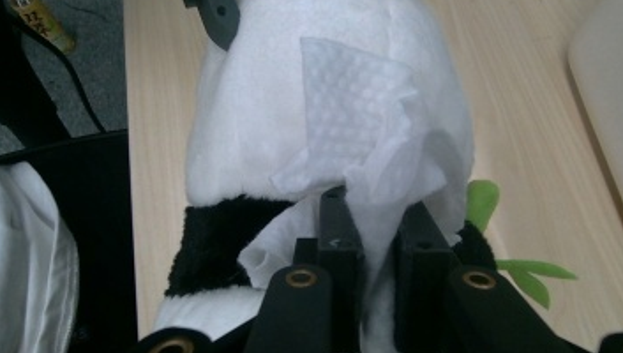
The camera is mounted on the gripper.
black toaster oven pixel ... black toaster oven not found
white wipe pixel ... (352, 120)
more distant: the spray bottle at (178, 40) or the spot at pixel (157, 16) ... no spray bottle visible
